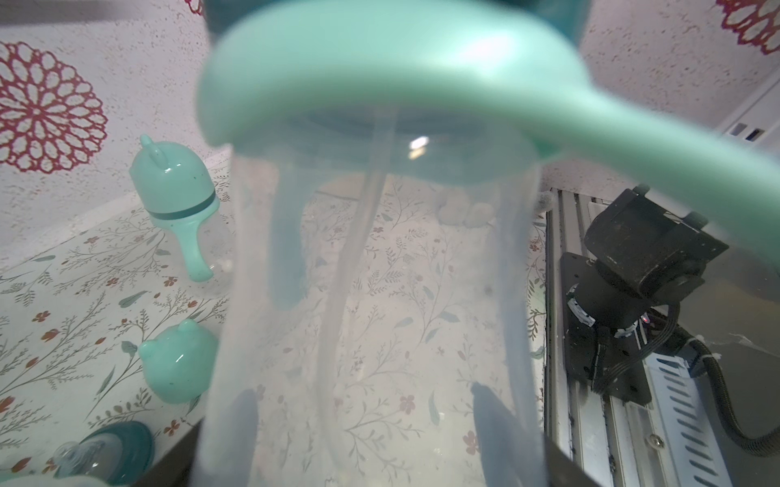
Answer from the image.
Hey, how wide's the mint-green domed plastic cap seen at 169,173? Somewhere near 3 inches.
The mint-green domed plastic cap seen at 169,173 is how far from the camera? It's roughly 10 inches from the lens.
